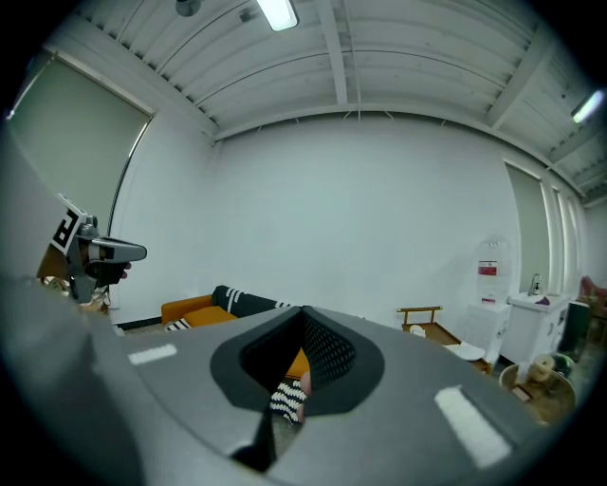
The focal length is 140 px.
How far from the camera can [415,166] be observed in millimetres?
1066

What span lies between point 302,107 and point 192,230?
208.4 cm

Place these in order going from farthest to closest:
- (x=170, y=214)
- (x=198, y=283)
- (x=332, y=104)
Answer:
1. (x=198, y=283)
2. (x=170, y=214)
3. (x=332, y=104)

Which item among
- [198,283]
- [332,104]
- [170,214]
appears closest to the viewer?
[332,104]

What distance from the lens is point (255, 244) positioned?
4.674 feet

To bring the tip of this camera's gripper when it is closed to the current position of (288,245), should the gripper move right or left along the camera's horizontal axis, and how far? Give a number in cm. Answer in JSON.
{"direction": "left", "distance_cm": 12.4}

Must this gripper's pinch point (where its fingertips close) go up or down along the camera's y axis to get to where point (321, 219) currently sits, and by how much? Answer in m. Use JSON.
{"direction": "up", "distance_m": 0.209}

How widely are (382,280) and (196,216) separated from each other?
2.33 m

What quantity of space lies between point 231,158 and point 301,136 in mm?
1014

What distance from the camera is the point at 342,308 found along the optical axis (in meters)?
1.10

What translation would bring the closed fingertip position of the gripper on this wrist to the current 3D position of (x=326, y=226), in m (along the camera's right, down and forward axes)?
(0.216, -0.148, 1.138)

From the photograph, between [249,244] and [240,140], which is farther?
[240,140]

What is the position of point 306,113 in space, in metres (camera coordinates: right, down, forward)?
(0.045, -1.401, 1.329)

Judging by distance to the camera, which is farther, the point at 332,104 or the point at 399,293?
the point at 332,104

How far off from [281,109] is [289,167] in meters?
0.84

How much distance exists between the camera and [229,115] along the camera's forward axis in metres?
1.52

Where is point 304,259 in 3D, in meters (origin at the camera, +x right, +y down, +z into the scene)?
(0.018, 0.198, 1.259)

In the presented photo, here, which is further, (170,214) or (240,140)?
(240,140)

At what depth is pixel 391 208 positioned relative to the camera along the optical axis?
3.611 ft

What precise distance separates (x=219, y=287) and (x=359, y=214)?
5.361 feet

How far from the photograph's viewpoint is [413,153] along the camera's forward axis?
3.549 feet

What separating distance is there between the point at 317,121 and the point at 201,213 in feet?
6.33

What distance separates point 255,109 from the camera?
144.1 cm

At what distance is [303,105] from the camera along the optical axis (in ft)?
4.30

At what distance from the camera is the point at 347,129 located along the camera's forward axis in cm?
131.1

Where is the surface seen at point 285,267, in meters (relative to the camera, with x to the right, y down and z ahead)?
(-0.156, 0.276, 1.299)

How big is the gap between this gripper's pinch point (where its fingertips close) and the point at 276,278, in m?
1.27
